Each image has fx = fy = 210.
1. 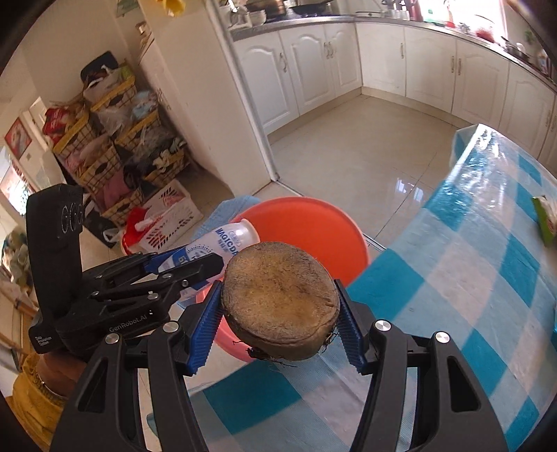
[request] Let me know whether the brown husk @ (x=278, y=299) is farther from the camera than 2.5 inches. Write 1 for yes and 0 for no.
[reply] 1
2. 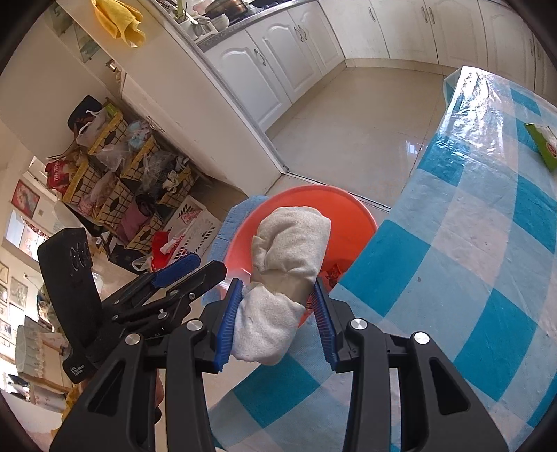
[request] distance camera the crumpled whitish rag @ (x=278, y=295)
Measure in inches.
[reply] 4.0 inches
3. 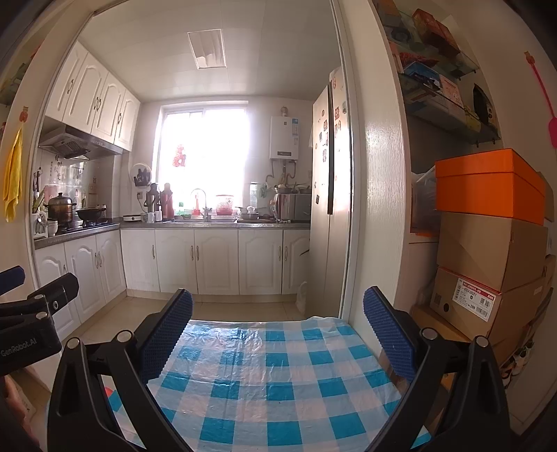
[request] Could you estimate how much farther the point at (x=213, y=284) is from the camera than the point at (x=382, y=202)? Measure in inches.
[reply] 55.7 inches
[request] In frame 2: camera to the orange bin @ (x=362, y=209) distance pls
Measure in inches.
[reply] 9.5 inches
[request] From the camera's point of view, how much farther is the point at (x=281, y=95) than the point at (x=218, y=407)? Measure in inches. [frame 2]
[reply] 41.9 inches
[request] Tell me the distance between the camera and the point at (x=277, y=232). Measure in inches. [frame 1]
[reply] 12.7 inches
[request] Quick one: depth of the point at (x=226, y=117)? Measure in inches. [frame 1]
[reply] 30.0 inches
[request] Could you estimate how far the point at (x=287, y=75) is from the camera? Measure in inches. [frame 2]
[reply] 44.6 inches
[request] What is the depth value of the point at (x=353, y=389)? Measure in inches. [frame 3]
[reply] 13.3 inches
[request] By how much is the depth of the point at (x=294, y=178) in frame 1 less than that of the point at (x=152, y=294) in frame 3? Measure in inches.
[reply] 28.9 inches
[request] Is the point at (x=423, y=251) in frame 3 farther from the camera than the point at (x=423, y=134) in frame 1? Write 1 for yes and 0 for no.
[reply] 0
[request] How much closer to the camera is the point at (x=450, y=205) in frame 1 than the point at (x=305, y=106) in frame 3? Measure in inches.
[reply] 85.4 inches
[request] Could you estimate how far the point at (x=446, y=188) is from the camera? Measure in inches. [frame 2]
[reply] 4.9 inches
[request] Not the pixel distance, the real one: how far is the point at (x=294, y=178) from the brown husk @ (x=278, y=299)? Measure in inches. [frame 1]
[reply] 41.0 inches
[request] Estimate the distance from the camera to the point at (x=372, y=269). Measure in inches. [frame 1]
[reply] 5.5 inches
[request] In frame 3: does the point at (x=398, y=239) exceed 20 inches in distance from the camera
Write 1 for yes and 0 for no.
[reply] 0
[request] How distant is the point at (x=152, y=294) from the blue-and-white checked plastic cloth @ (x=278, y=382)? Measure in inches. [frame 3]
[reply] 77.4 inches
